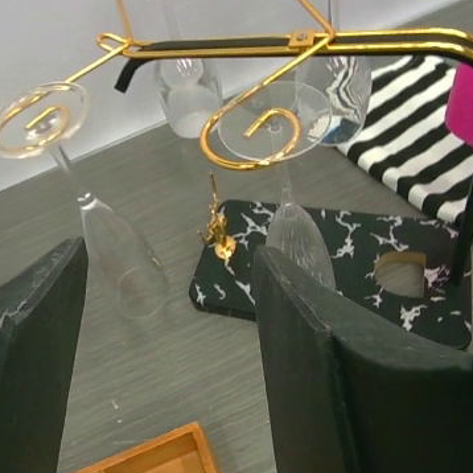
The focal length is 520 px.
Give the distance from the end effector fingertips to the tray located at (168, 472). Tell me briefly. Something like 36.7cm.
